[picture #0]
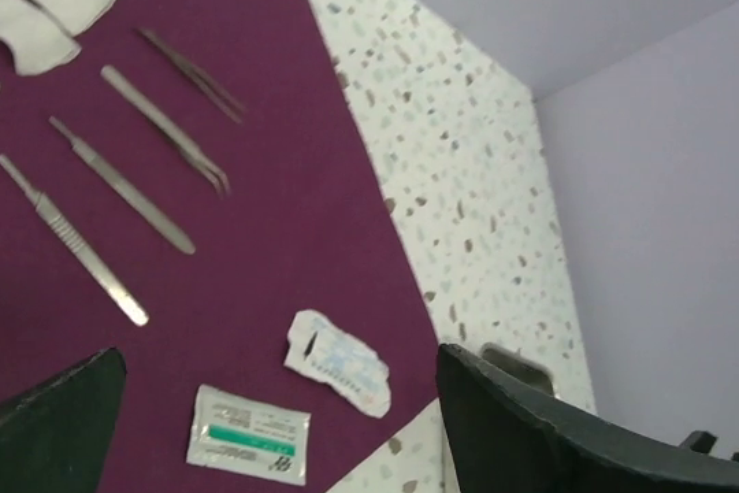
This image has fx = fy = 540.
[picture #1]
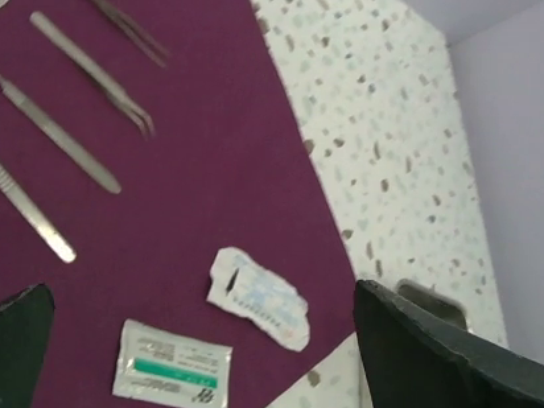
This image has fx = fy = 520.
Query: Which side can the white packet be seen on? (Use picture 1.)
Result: Left.
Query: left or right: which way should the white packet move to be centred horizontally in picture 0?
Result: Right.
